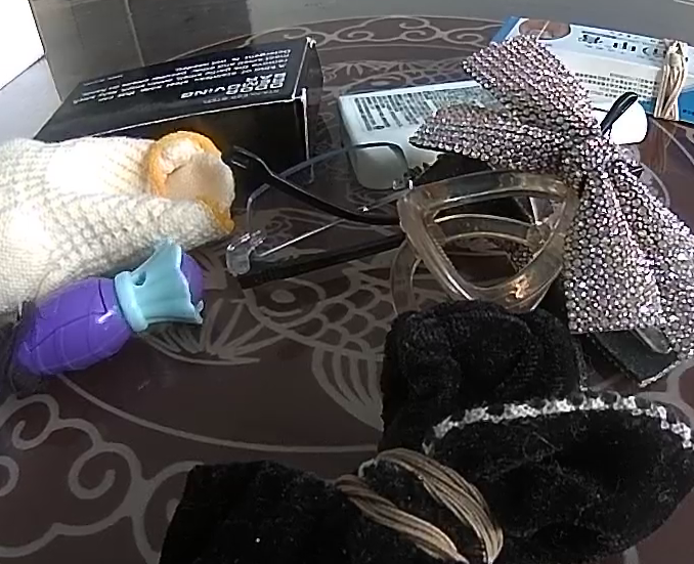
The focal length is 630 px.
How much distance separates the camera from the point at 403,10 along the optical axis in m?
0.360

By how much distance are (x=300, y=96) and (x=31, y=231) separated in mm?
92

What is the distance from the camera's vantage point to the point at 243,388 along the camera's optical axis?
0.152 metres

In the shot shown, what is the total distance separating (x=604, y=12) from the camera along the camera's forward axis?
1.137 ft

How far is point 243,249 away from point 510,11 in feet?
0.855

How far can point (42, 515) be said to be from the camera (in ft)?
0.432

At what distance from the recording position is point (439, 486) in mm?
93

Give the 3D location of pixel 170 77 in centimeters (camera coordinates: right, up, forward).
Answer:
(-6.7, 7.9, 22.4)

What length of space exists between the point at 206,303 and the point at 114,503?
0.209 feet

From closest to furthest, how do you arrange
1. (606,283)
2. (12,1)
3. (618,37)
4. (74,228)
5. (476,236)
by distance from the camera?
(606,283)
(476,236)
(74,228)
(618,37)
(12,1)

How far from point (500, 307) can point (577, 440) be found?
3.1 cm

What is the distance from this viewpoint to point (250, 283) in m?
0.173

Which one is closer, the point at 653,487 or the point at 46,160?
the point at 653,487

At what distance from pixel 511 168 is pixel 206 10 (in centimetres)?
36.1

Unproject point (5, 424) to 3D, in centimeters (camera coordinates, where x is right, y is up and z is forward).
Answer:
(-9.6, -3.4, 15.4)

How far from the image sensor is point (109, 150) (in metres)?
0.188

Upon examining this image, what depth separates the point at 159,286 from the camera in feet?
0.521

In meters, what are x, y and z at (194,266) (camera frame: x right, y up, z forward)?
(-0.041, 0.005, 0.166)

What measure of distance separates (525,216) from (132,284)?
10.0cm

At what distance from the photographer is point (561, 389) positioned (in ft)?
0.336

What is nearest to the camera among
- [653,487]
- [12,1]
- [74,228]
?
[653,487]

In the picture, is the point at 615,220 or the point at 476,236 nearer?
the point at 615,220

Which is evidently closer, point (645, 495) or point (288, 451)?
point (645, 495)
